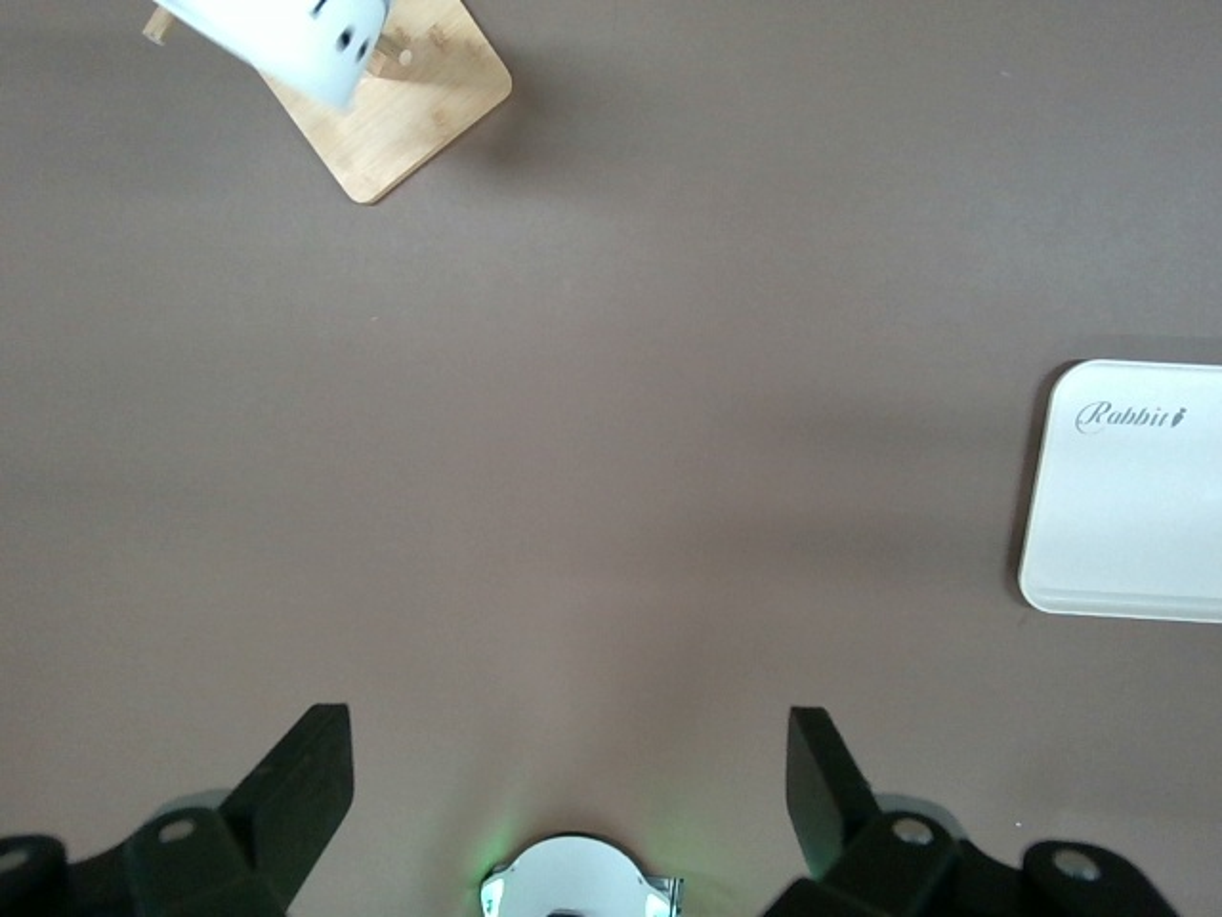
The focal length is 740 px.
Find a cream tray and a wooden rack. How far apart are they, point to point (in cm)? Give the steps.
Cream tray: pixel (1138, 486), depth ~ 62.3 cm
Wooden rack: pixel (413, 107), depth ~ 57.7 cm
Gap across the image ~ 67.3 cm
Depth gap = 62.3 - 57.7 = 4.6 cm
Straight-line distance = sqrt(gap across the image**2 + depth gap**2) = sqrt(67.3**2 + 4.6**2) = 67.5 cm
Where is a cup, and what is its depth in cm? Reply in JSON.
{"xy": [287, 39], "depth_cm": 31.6}
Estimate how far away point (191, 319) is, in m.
0.631
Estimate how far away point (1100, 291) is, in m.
0.593
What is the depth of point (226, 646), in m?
0.698
